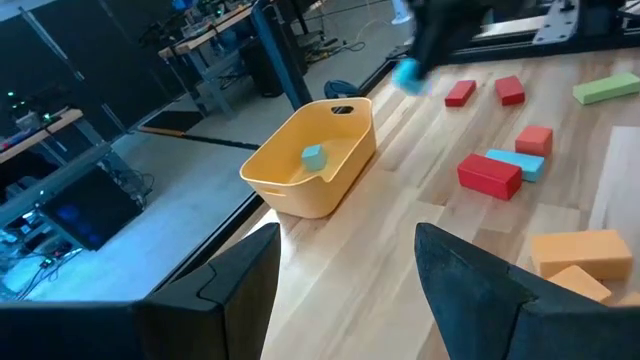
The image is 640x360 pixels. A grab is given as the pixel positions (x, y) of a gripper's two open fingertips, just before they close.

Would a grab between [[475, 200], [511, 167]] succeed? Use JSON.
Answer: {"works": true}

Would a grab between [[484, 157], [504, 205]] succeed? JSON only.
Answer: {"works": false, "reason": "blocked"}

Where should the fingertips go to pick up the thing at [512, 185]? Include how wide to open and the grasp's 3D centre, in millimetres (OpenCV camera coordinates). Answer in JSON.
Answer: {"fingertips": [[455, 196], [529, 170]], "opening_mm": 86, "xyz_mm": [196, 1, 372]}

